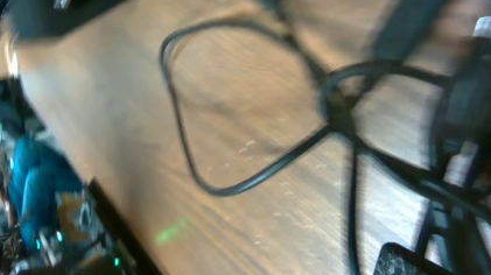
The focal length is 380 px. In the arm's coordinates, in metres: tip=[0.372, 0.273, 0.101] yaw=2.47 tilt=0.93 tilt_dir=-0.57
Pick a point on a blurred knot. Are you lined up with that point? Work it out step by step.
Blurred knot: at (463, 113)
Spot straight below the gripper: (407, 130)
Offset right in the image ≈ 0.017 m
Offset up in the image ≈ 0.016 m
Image right, in the arm's axes = (cos(yaw), sin(yaw)) = (cos(2.47), sin(2.47)) = (-0.783, 0.622)
Image up, in the arm's axes = (-sin(yaw), cos(yaw)) = (-0.622, -0.783)
Move = offset right * image right + offset up * image up = 0.017 * (-0.783, 0.622) + 0.016 * (-0.622, -0.783) = (-0.023, -0.002) m
Goal = tip + move = (0.372, 0.273) + (-0.023, -0.002) = (0.349, 0.271) m
Length of the move = sqrt((-0.023)^2 + (-0.002)^2) = 0.023 m
Lined up (within 0.02 m)? 0.023 >= 0.02, so no
